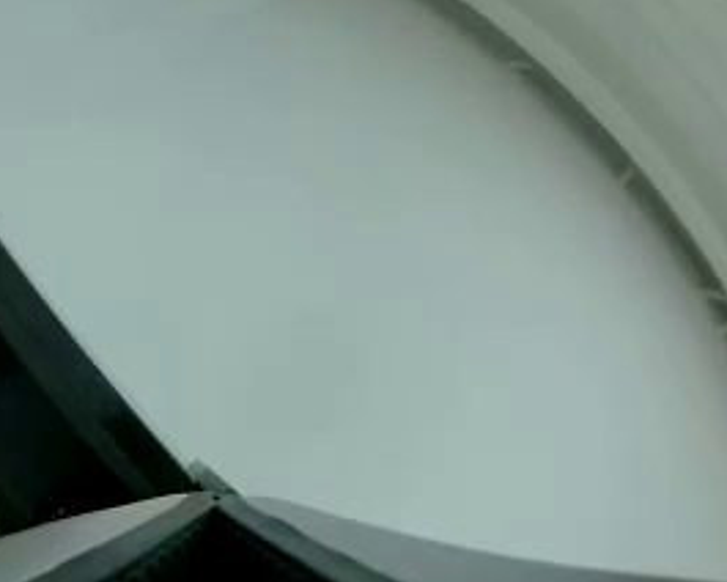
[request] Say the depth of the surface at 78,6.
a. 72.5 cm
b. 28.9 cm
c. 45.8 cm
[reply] a
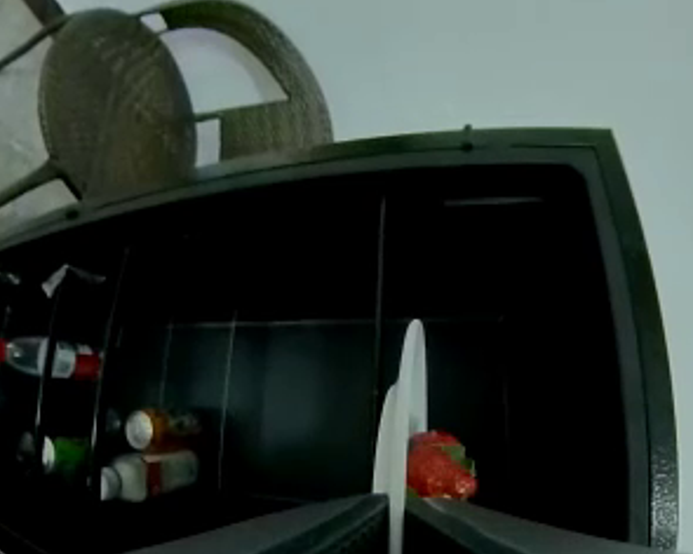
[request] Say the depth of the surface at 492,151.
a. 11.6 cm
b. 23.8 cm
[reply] b
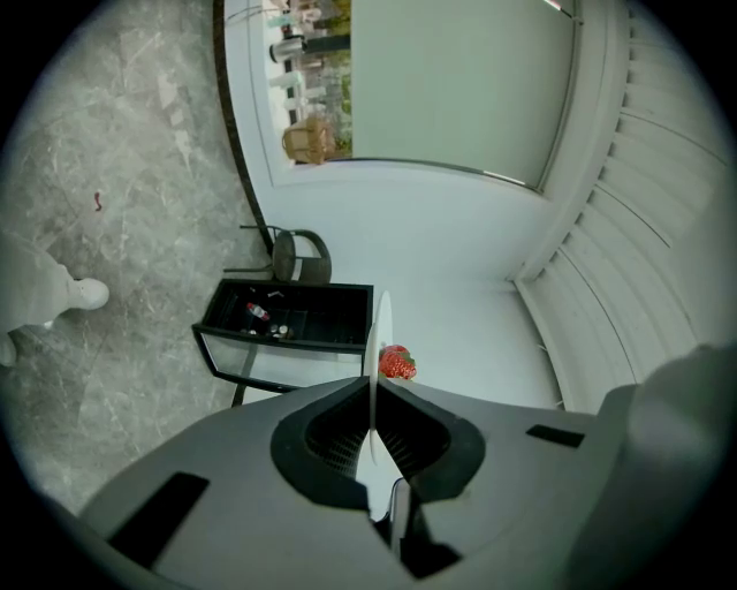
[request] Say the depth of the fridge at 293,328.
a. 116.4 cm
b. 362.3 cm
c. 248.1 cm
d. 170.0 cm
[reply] a
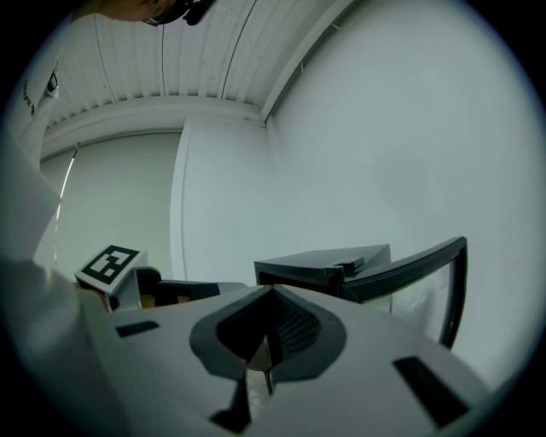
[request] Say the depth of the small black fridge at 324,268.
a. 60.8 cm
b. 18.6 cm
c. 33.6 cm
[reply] b
